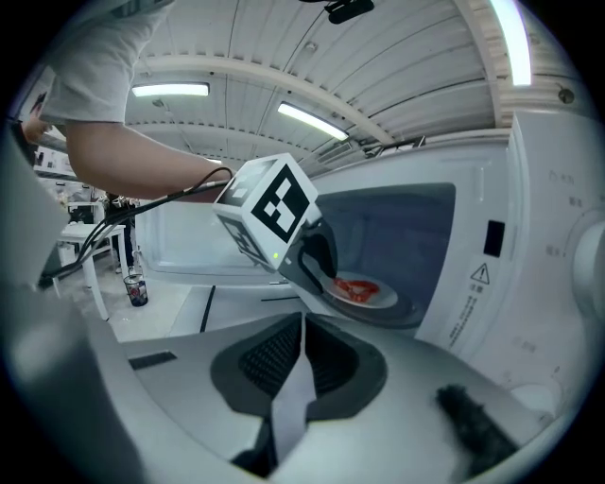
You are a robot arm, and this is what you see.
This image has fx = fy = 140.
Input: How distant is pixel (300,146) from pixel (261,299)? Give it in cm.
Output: Straight line: 365.8 centimetres.
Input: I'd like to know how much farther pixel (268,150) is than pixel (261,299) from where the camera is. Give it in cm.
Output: It's 305.2 centimetres deeper.
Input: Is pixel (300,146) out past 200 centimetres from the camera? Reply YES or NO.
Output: YES
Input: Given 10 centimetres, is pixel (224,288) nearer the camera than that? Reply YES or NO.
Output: NO
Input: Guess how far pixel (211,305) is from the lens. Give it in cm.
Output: Its depth is about 22.4 centimetres.
